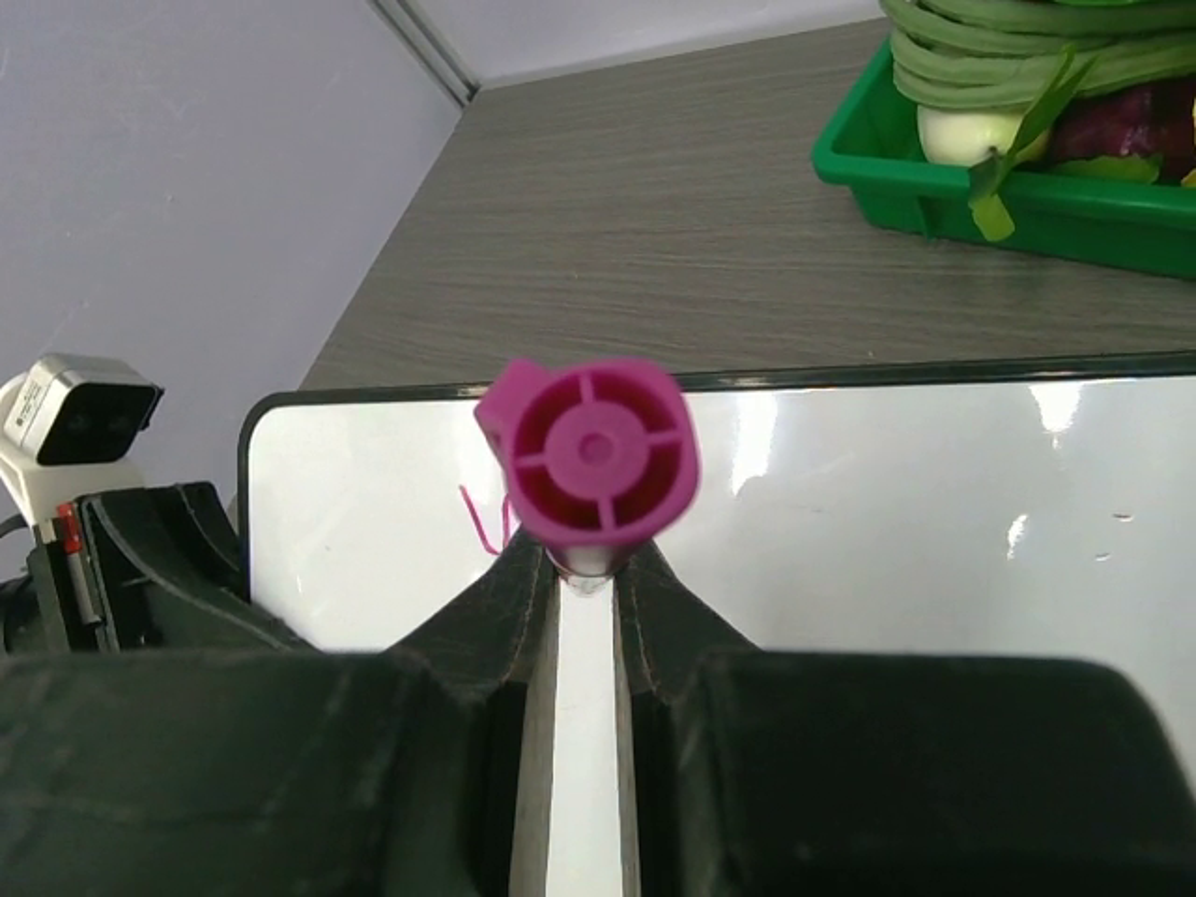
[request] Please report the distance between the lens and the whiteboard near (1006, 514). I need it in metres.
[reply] roughly 0.178 m
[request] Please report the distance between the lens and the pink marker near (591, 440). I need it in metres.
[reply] roughly 0.062 m
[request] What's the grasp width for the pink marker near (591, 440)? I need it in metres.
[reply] roughly 0.016 m
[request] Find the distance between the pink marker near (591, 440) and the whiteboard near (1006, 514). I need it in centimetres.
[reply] roughly 15.5 cm
